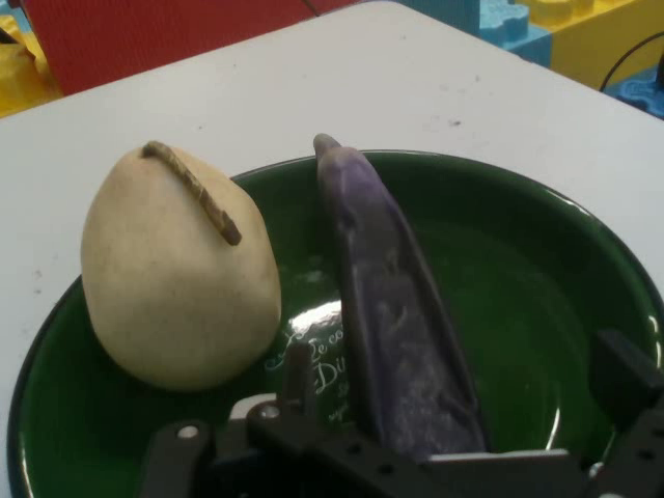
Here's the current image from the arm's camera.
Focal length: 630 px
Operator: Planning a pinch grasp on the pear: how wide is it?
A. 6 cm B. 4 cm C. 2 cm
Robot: A.
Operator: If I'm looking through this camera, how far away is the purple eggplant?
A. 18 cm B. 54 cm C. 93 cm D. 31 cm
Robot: A.
